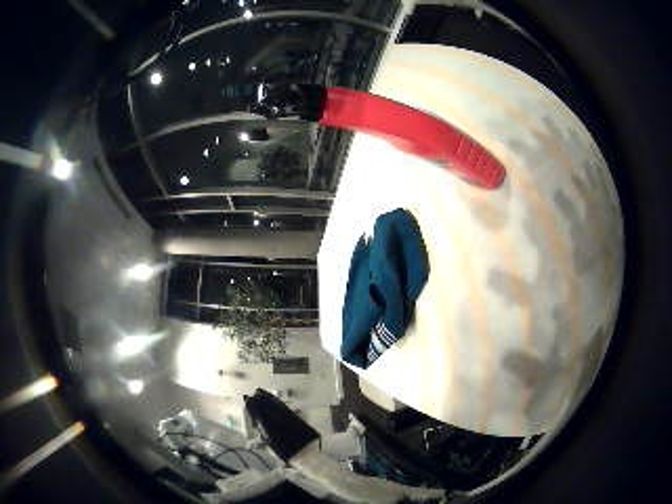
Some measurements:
the blue cloth located at 383,284 depth estimate: 0.3 m
camera depth of the point at 229,290: 2.3 m
closest between the point at 425,185 and the point at 299,238: The point at 425,185
Euclidean distance the point at 232,374 to the blue cloth located at 383,284: 3.8 m
the point at 232,374 observed depth: 2.2 m
proximity winner the point at 227,229 vs the point at 328,328: The point at 328,328
